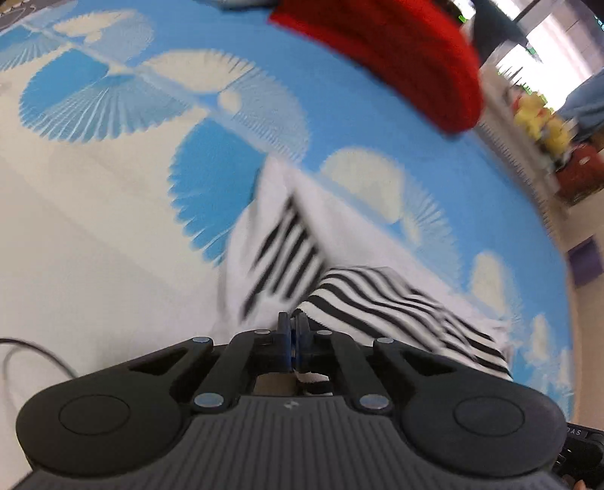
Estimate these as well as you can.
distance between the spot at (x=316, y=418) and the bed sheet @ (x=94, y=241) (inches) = 8.9
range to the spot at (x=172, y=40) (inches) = 13.3
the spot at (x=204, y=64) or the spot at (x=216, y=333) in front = spot at (x=216, y=333)
